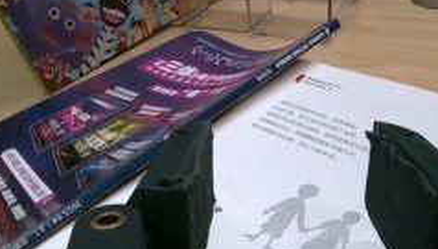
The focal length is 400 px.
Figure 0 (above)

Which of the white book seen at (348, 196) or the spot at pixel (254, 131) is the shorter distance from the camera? The white book seen at (348, 196).
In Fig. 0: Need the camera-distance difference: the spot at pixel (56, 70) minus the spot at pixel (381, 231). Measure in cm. Approx. 27.0 centimetres.
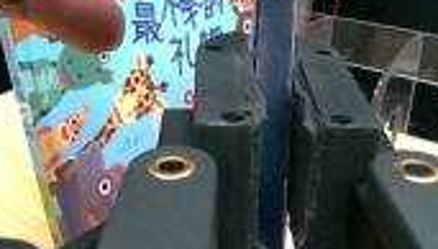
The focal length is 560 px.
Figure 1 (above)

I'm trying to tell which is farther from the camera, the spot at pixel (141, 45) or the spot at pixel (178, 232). The spot at pixel (141, 45).
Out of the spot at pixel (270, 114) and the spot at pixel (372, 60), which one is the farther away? The spot at pixel (372, 60).
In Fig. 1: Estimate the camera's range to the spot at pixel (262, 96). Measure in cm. Approx. 10.1 centimetres.
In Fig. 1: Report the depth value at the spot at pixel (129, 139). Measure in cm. Approx. 36.0 centimetres.
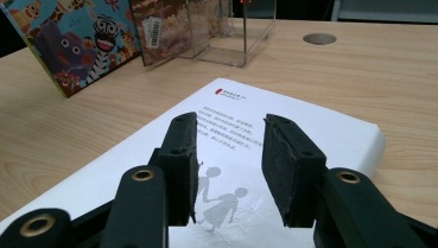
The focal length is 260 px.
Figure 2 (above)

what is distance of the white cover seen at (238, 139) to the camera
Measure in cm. Approx. 18.3 centimetres.
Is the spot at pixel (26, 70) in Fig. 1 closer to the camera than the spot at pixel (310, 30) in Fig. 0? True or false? True.
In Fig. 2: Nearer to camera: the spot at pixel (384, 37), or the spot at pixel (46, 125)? The spot at pixel (46, 125).
